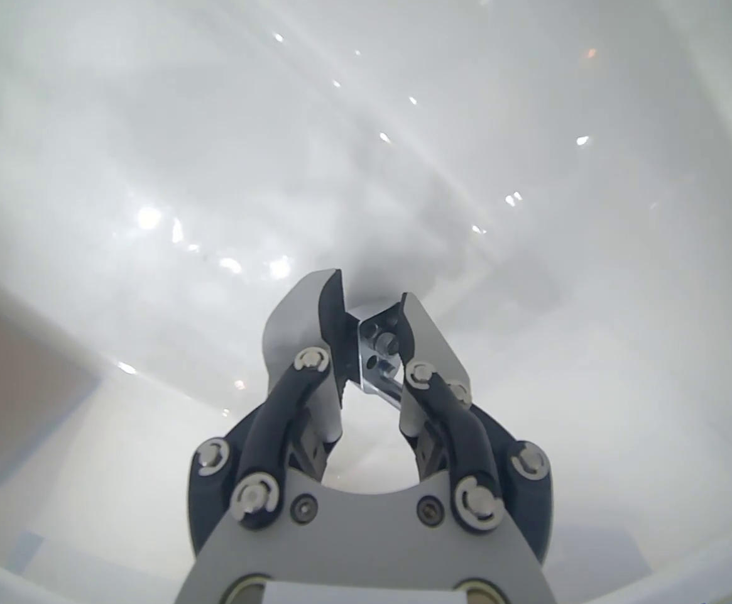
Input: How long would a straight line from point [519, 499] to point [563, 236] be?
[A] 1.3 inches
[B] 4.1 inches
[C] 7.4 inches
[D] 2.3 inches
Output: B
Input: how far away is point [245, 236] from the camera in this shot
[A] 1.6 inches
[B] 4.8 inches
[C] 2.8 inches
Output: B
Input: How far into the scene is point [41, 510], counting from the camera?
[A] 8.5 inches
[B] 16.0 inches
Output: A
Input: Find the distance between point [519, 499] and the camera.
[A] 8.5 inches
[B] 15.0 inches
[C] 2.7 inches
[D] 4.8 inches
Output: C
Input: Please determine how far apart point [572, 212] and point [245, 236] are.
[A] 5.3 inches
[B] 1.4 inches
[C] 2.2 inches
[D] 3.4 inches
Output: A
